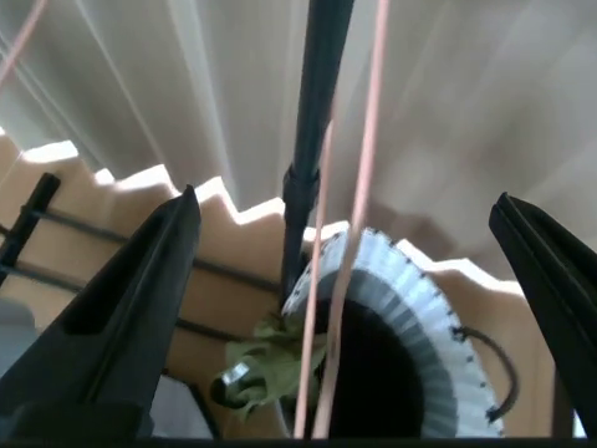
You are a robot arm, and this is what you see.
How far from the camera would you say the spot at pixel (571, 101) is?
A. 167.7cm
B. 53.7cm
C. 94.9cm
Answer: B.
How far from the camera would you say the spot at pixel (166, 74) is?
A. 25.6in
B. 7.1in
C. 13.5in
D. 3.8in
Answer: A.
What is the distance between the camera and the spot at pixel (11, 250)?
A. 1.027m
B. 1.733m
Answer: A.
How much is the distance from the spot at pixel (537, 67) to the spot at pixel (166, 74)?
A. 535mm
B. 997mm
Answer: A.
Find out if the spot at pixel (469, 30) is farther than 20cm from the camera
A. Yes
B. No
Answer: A.
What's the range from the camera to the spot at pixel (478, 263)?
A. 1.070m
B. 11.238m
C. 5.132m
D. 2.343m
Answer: A.
